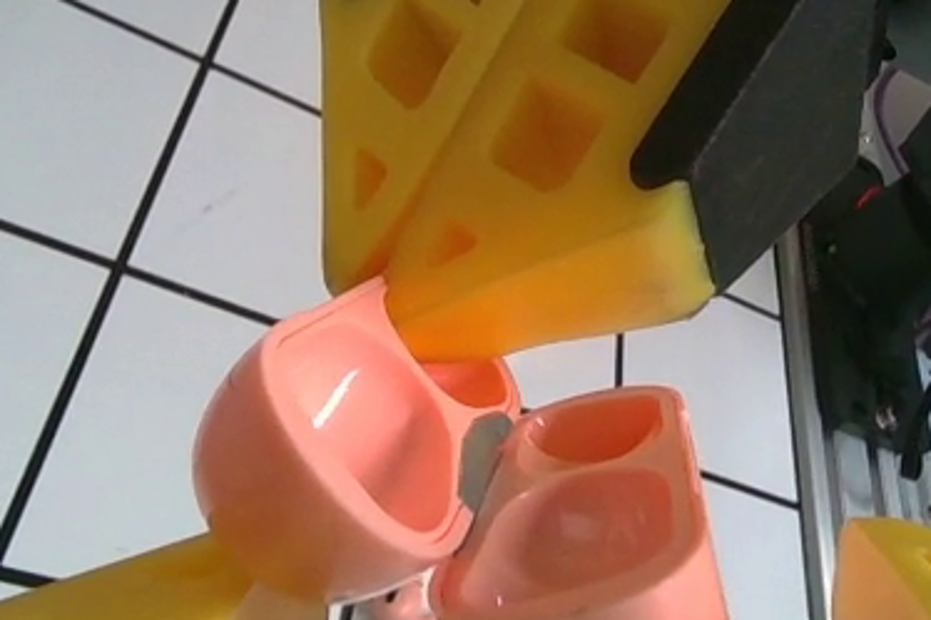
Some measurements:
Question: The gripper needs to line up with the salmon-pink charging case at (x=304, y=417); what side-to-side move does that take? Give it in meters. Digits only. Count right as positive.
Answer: -0.021

